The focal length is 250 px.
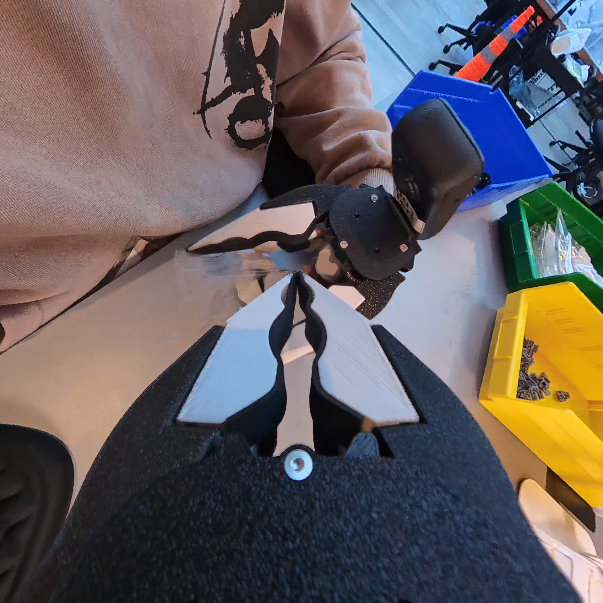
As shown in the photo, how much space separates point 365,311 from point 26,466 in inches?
9.25

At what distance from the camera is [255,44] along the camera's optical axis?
0.209 m

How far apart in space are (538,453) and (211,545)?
51.0cm

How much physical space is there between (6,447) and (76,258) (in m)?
0.122

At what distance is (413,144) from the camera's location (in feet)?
0.360

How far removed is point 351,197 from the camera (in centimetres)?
19.0

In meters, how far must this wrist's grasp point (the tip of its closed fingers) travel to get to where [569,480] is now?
0.520

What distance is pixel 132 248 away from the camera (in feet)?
0.768

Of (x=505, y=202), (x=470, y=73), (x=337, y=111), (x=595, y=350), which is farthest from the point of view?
(x=470, y=73)

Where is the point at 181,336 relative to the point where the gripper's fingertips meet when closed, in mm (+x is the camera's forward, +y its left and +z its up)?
(76, 108, -46)

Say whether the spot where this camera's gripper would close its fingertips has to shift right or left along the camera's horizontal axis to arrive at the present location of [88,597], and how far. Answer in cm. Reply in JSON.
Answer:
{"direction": "left", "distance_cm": 3.1}

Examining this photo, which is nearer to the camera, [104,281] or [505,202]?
[104,281]

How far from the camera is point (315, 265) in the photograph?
224mm

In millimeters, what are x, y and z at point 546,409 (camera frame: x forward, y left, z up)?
(283, -274, -121)

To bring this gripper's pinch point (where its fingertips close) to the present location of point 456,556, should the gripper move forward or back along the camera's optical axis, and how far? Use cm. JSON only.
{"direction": "back", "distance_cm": 11.2}

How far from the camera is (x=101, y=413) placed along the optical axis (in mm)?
190

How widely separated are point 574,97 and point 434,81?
23.042 ft

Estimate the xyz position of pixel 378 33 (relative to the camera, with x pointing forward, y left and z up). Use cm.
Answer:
(228.6, -69.4, 242.2)

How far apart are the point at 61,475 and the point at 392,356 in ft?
0.722

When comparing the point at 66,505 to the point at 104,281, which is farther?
the point at 104,281

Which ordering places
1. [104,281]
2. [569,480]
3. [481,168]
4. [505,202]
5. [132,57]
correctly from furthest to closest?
[505,202] → [569,480] → [104,281] → [132,57] → [481,168]

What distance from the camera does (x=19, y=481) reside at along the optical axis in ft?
0.492

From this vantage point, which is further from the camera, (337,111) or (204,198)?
(337,111)

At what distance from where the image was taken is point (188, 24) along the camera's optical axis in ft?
0.520

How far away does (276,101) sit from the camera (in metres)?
0.291

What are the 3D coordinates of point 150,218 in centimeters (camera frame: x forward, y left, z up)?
(19.3, 11.5, 6.3)

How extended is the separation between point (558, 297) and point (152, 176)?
0.547 m
